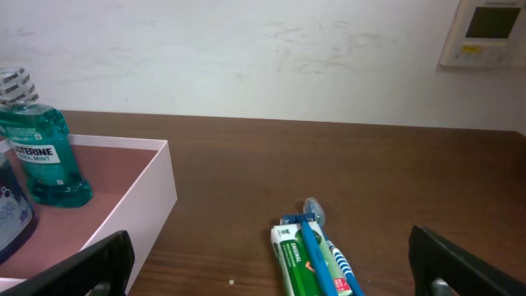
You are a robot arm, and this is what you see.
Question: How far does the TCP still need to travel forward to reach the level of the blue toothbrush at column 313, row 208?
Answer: Approx. 7.7 inches

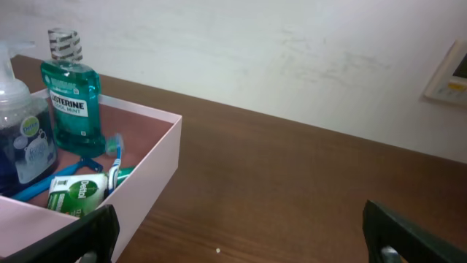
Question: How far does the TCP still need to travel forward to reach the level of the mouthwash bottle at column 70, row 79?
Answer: Approx. 8.6 inches

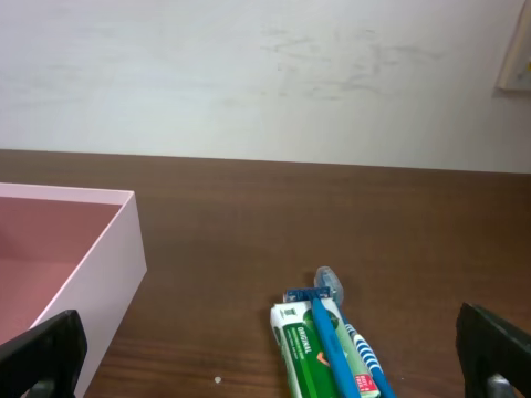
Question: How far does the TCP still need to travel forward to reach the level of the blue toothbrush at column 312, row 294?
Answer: Approx. 6.8 inches

